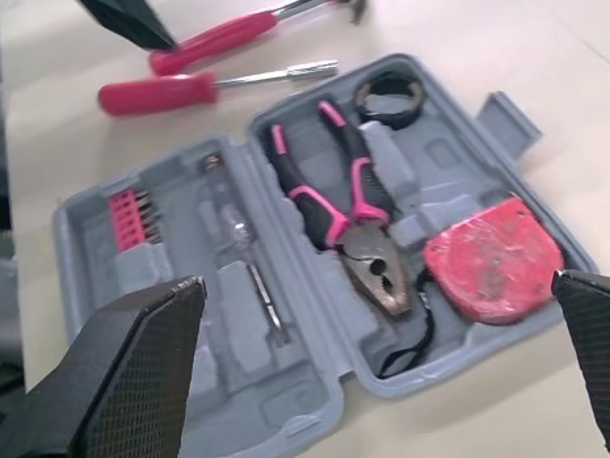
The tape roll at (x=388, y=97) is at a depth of 324 millimetres.
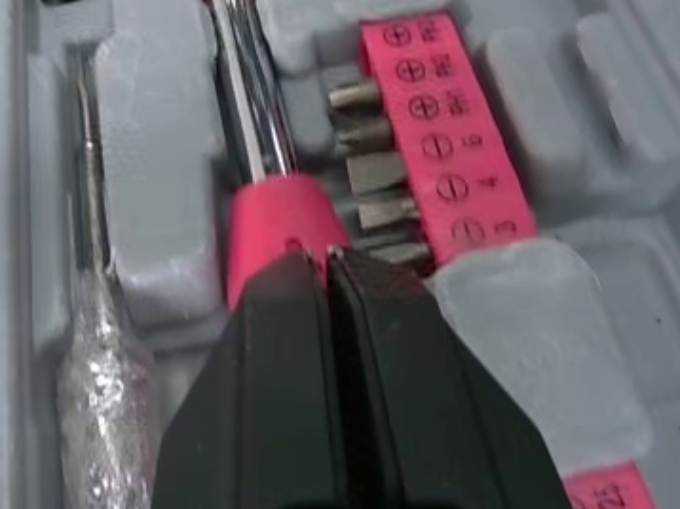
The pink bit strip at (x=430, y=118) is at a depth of 120 millimetres.
